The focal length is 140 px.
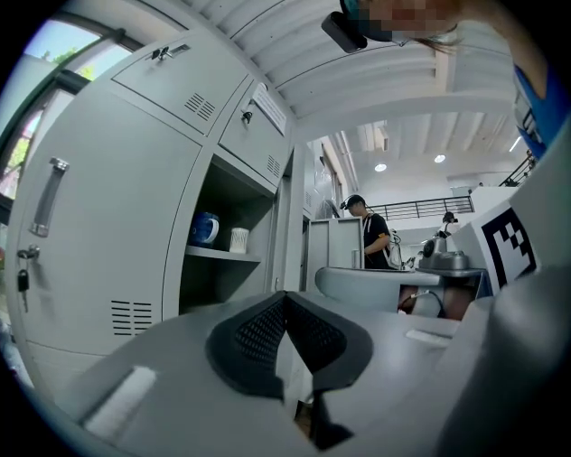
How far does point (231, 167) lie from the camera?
32.2cm

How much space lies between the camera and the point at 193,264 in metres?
0.559

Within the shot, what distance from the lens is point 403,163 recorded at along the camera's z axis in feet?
13.364

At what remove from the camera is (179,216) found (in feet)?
0.695

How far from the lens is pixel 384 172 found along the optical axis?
15.647ft

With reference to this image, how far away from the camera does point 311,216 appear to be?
69.2 centimetres

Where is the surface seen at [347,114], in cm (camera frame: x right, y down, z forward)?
(65.1, -120.6, 110.6)

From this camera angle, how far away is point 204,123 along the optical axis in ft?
0.804

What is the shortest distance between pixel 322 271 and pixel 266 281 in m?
0.354

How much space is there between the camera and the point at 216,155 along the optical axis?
28.0 cm

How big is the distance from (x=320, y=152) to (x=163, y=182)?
2888 millimetres

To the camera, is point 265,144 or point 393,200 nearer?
point 265,144

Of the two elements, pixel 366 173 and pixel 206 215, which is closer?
pixel 206 215

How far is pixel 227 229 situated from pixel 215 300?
312 millimetres

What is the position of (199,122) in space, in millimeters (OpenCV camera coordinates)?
(-198, -243, 234)

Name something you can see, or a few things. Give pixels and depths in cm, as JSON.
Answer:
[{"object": "white cup", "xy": [238, 239], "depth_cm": 40.4}, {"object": "blue mug", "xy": [203, 228], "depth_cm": 31.5}]

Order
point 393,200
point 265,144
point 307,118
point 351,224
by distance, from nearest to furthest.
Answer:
1. point 265,144
2. point 351,224
3. point 307,118
4. point 393,200

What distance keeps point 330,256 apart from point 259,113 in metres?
0.658
